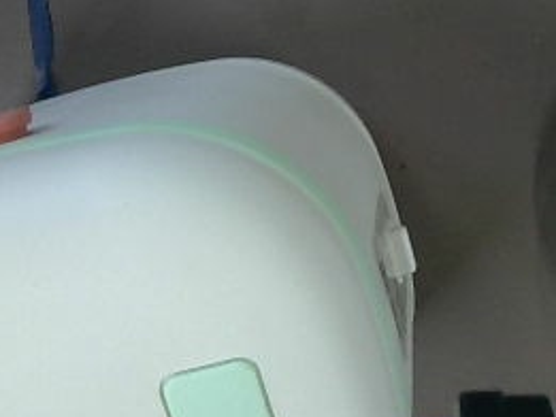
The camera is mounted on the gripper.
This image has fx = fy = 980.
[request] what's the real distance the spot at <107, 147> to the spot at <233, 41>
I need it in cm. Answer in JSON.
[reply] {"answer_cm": 17}
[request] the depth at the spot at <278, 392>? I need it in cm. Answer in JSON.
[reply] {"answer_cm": 27}
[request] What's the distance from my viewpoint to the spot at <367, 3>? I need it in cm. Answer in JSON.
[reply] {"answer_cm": 41}
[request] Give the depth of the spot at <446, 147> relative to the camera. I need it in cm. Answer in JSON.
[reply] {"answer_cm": 42}
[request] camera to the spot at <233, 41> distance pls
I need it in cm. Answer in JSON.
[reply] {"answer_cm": 43}
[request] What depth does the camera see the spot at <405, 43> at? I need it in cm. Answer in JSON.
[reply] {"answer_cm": 41}
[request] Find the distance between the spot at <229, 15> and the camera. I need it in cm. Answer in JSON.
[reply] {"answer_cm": 42}
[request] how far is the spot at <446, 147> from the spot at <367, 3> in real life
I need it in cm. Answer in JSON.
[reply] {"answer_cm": 7}
